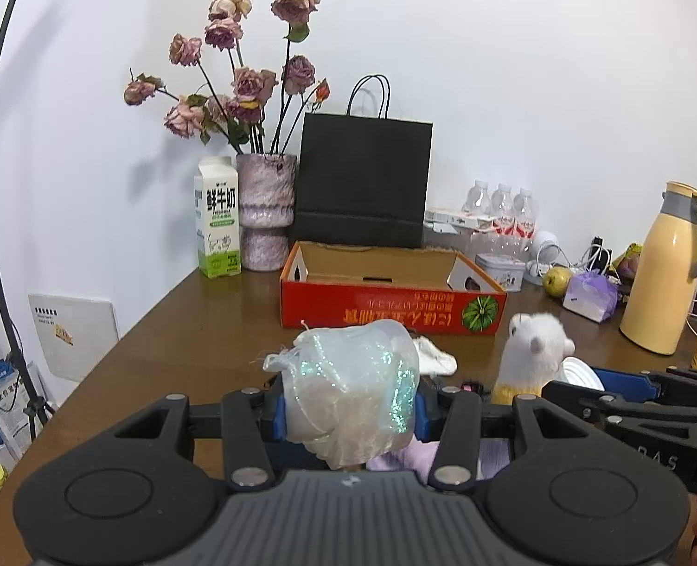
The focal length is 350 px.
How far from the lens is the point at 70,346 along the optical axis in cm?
86.9

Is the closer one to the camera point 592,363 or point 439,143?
point 592,363

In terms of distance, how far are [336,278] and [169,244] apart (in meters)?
0.45

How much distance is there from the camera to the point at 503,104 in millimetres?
691

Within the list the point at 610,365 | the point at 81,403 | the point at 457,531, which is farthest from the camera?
the point at 610,365

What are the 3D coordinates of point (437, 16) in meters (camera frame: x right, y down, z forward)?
(0.207, -0.629, 0.617)

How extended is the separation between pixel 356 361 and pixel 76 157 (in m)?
1.02

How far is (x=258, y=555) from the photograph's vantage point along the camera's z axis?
0.04 meters

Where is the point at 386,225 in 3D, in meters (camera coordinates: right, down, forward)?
(0.076, -0.114, 0.674)

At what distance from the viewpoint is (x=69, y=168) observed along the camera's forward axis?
697 mm

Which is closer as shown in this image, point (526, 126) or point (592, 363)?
point (592, 363)

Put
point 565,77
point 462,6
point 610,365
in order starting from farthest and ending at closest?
point 565,77, point 462,6, point 610,365

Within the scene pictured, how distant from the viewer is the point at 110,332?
2.817 ft

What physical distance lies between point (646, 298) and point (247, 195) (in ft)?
2.56

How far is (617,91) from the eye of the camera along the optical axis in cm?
65.1

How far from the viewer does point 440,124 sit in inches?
28.04

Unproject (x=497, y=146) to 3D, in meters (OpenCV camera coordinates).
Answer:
(0.353, -0.327, 0.727)

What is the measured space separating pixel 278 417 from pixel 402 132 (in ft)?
2.04

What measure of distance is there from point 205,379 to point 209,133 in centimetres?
44.7

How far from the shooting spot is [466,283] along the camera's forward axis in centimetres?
61.6

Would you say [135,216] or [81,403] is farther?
[135,216]

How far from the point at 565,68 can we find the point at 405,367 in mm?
964

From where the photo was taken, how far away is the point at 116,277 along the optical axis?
2.661ft
